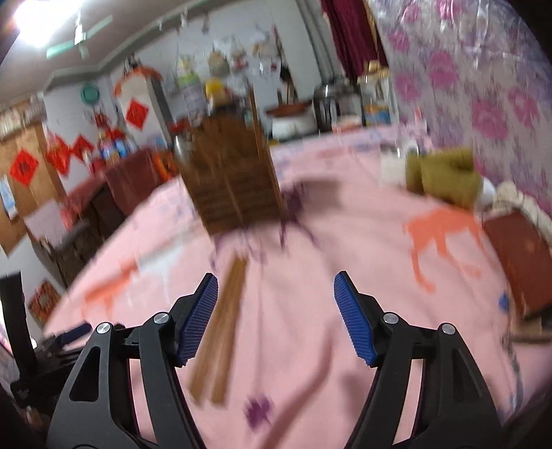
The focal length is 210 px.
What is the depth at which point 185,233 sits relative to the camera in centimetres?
41.1

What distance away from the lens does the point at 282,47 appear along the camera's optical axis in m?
1.73

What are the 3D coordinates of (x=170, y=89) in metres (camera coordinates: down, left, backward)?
(-1.695, 1.357, -2.102)

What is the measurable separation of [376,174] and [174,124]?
2218 millimetres

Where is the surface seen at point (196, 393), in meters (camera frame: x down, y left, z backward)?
(0.163, 0.076, -0.141)

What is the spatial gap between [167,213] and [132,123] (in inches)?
95.78

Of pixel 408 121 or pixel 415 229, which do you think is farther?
pixel 408 121

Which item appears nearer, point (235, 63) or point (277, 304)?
point (277, 304)

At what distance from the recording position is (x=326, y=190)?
0.39 metres

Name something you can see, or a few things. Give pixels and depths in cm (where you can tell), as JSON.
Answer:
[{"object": "chopsticks", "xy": [221, 331], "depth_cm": 20.3}, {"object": "utensil holder", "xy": [234, 173], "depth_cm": 31.4}, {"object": "dark red box", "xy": [521, 255]}]

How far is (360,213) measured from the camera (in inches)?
12.01

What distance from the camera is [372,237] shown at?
258 mm

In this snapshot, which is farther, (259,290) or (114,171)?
(114,171)

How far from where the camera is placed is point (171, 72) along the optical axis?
6.474ft

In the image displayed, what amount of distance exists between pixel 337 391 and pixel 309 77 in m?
2.48

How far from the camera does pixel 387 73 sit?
556mm

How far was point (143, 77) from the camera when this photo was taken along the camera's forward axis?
170.8cm

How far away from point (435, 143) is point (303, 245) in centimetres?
55.4
